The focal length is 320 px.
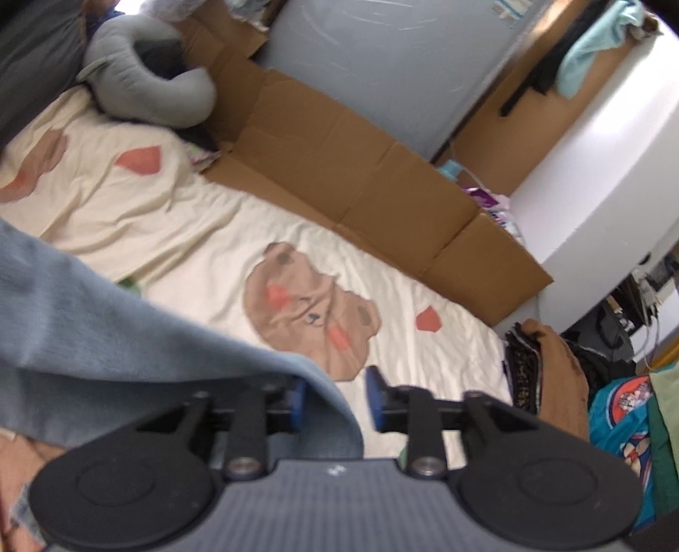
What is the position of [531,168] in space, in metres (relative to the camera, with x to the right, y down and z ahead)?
(0.569, -0.382, 0.726)

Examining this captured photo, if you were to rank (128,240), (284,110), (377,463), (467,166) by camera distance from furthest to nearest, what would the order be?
(467,166)
(284,110)
(128,240)
(377,463)

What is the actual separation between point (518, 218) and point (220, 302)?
2.454ft

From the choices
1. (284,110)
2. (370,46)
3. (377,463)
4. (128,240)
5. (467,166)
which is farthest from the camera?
(467,166)

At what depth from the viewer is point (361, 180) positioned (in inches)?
23.11

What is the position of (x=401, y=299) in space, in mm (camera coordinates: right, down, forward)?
(118, -1, 560)

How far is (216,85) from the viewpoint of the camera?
1.608 ft

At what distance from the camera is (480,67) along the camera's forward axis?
0.44 m

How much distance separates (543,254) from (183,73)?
2.666 ft

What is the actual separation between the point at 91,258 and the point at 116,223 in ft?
0.19

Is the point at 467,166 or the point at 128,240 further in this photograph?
the point at 467,166

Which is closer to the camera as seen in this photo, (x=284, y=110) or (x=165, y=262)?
(x=165, y=262)

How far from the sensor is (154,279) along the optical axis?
311mm

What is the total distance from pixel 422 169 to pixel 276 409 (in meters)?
0.56

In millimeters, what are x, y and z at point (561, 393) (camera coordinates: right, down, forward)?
(438, 181, 476)

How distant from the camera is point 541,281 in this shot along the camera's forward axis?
56.9 centimetres

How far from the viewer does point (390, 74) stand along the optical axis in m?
0.48

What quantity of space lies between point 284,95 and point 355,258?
0.35 meters

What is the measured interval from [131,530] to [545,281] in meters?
0.72

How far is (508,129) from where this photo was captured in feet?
2.20

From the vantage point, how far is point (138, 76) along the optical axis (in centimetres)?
29.8

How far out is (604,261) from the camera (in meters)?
0.54

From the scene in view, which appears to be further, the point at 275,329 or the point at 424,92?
the point at 424,92
